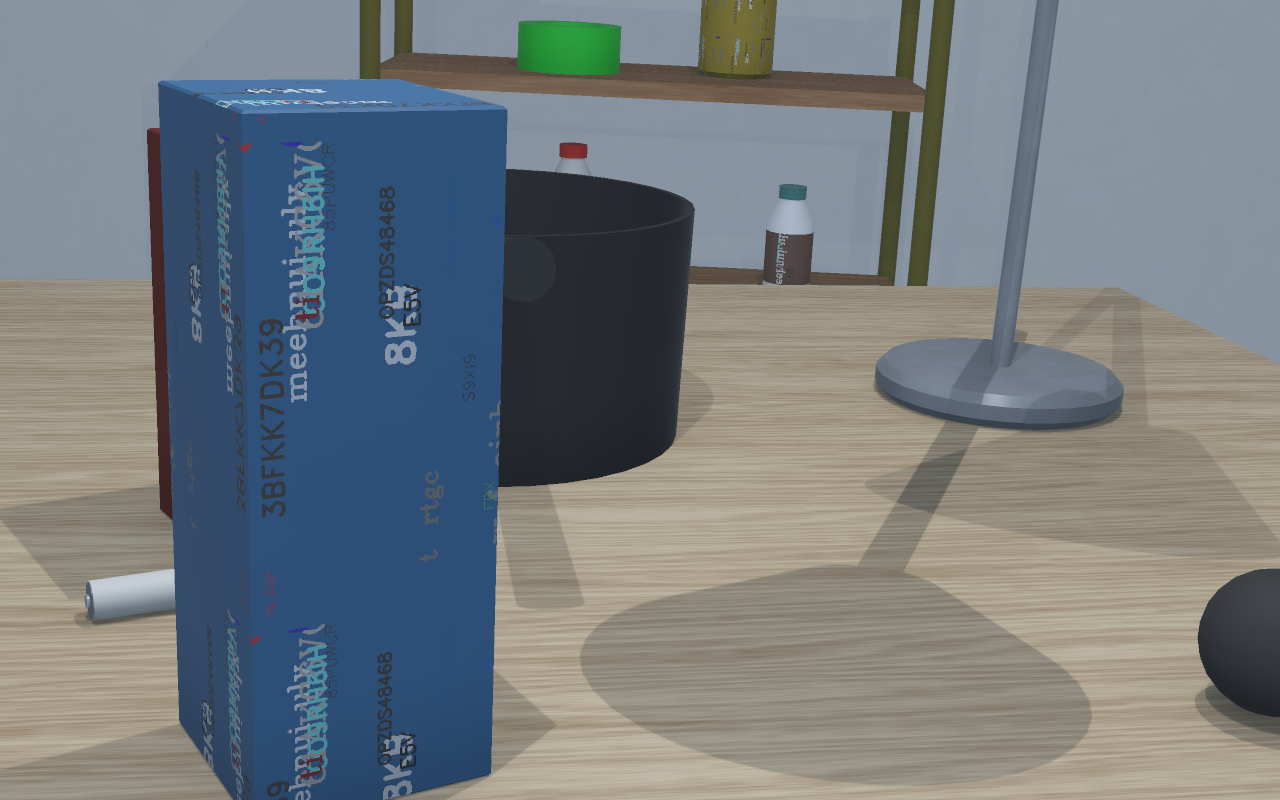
Question: Depth estimate for the box at (x=334, y=429), please. [cm] Reply in plain English.
Answer: The box at (x=334, y=429) lies at roughly 43.5 cm from the camera.

Question: What depth would a depth sensor at the camera report for the surface at (x=163, y=185)? [cm] Reply in plain English.
Answer: The camera's distance to the surface at (x=163, y=185) comes out to 46.5 cm.

Question: How far does the surface at (x=364, y=407) lie from the point of view of this shot? [cm] Reply in plain English.
Answer: The photo places the surface at (x=364, y=407) at a depth of 43.8 cm.

Question: The surface at (x=158, y=381) or the surface at (x=1002, y=103), farther from camera? Reply in plain English.
Answer: Of the two, the surface at (x=158, y=381) and the surface at (x=1002, y=103), the farther is the surface at (x=1002, y=103).

Question: In this image, is the surface at (x=1238, y=148) over 150 cm away from the camera? Reply YES or NO.
Answer: YES

